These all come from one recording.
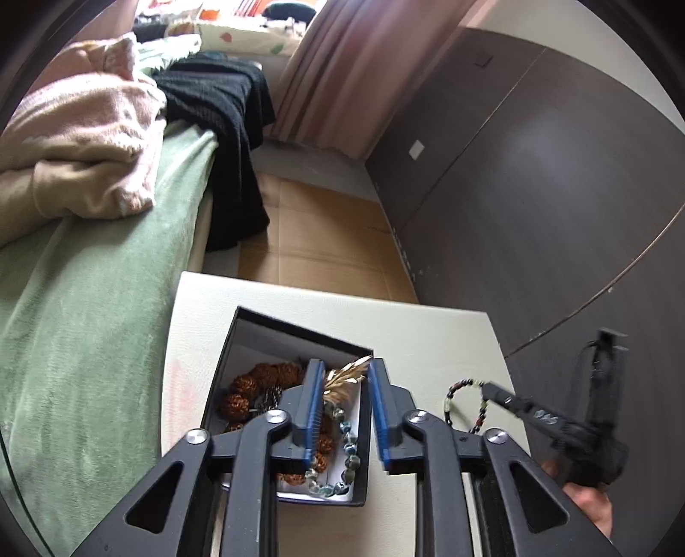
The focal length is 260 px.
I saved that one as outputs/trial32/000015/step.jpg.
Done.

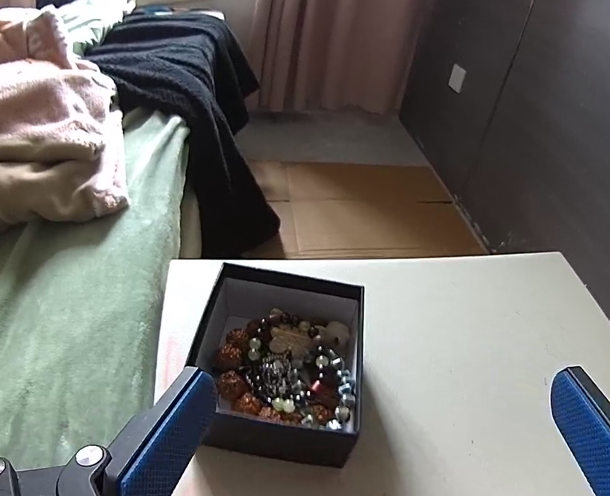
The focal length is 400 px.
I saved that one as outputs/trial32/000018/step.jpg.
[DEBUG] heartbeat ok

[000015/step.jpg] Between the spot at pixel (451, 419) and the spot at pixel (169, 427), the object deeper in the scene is the spot at pixel (451, 419).
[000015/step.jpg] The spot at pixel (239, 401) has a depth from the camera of 6.0 inches.
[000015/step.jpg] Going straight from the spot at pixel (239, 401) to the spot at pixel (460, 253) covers 35.3 inches.
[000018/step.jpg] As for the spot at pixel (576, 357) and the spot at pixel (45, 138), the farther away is the spot at pixel (45, 138).
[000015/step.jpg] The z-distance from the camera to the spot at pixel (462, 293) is 33.6 inches.
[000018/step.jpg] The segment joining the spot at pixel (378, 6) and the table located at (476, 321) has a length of 56.5 inches.
